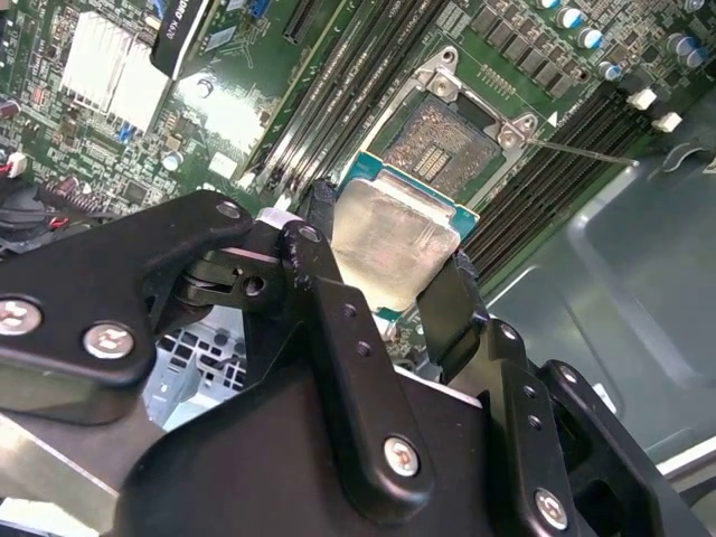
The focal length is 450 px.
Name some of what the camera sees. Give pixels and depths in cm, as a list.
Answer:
- cpu [392,237]: 14.2 cm
- thin lever [587,152]: 23.7 cm

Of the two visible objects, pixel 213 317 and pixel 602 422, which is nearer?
pixel 602 422

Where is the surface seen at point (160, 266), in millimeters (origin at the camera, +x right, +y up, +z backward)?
(-35, 0, -79)

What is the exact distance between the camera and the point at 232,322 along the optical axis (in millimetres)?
335

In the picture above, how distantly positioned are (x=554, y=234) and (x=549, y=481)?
8.86 inches

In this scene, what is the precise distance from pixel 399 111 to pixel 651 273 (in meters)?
0.144

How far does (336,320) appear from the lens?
0.081m

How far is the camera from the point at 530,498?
6.6cm

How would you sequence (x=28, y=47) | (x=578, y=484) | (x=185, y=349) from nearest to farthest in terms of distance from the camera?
(x=578, y=484)
(x=28, y=47)
(x=185, y=349)

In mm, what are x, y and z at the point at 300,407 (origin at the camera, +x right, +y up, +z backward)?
(-9, -22, -70)

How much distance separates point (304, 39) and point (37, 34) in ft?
0.426

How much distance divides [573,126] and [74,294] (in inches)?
9.54

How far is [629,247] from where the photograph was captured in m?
0.223

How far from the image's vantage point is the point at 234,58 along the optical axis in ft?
0.716

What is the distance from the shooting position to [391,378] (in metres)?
0.075

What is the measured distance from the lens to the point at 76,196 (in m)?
0.261

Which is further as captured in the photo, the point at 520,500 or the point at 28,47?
the point at 28,47

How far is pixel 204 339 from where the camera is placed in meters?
0.333
